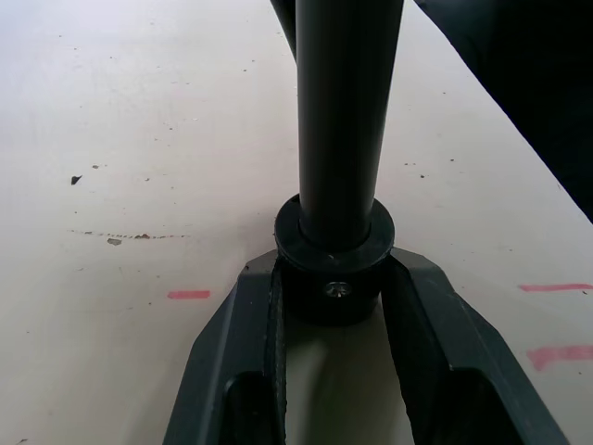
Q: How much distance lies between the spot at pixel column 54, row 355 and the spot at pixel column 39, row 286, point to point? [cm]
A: Best guess: 2.1 cm.
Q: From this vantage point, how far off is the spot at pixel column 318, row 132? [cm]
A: Somewhere near 6.3 cm.
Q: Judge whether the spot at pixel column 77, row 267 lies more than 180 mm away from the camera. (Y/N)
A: N
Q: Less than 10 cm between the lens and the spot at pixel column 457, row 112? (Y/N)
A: N
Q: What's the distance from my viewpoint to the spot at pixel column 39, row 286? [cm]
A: Depth: 9.2 cm.
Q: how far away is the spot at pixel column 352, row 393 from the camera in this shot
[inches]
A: Looks like 3.0 in.
